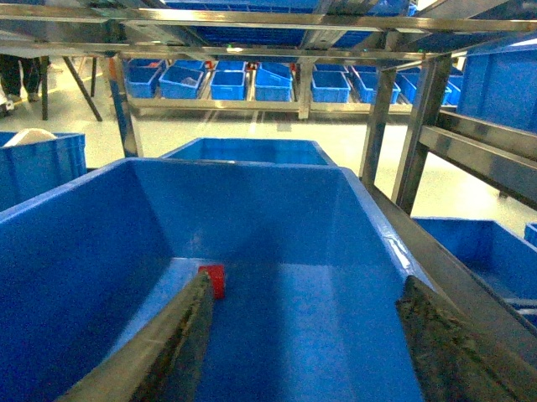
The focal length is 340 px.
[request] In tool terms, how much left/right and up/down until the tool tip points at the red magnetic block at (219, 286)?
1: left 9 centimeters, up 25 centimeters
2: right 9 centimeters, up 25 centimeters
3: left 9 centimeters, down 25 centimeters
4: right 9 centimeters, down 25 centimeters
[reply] 3: left 9 centimeters, down 25 centimeters
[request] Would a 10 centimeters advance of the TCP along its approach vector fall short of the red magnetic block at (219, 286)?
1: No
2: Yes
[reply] 2: Yes
